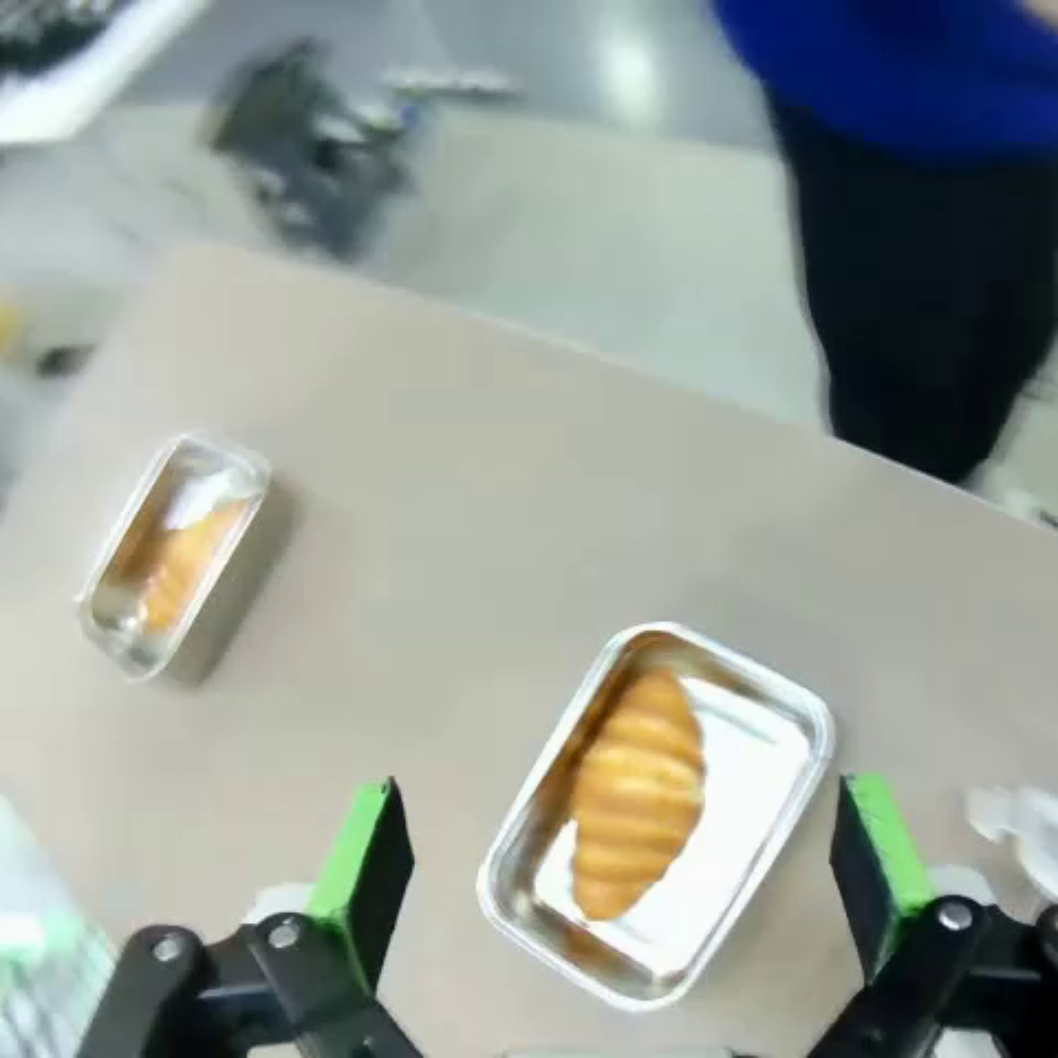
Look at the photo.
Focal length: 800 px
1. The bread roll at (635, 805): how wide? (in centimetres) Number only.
6.8
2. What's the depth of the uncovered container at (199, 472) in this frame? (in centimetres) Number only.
60.9
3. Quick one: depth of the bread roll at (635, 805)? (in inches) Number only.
15.6
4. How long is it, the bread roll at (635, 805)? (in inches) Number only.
4.8
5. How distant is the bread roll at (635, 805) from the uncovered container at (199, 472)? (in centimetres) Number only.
44.3
